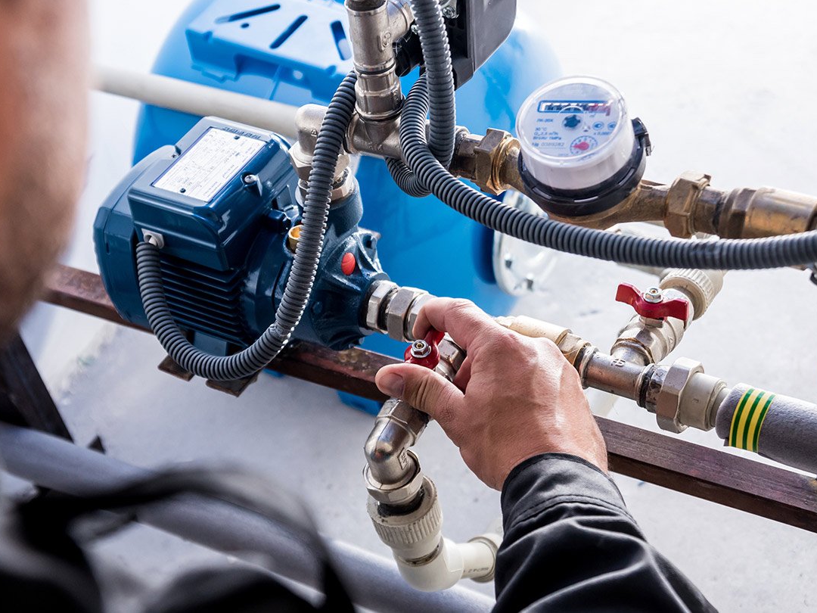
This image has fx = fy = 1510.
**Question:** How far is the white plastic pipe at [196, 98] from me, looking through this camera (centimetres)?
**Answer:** 131.0 cm or so.

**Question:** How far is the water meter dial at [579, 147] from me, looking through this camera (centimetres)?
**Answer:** 89.8 cm or so.

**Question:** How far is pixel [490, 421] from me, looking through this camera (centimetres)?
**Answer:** 90.6 cm or so.

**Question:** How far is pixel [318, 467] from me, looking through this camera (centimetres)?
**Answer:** 149.8 cm or so.

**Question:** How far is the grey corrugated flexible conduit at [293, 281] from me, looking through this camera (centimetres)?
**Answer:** 98.0 cm or so.

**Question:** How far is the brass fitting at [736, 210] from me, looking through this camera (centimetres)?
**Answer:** 88.7 cm or so.

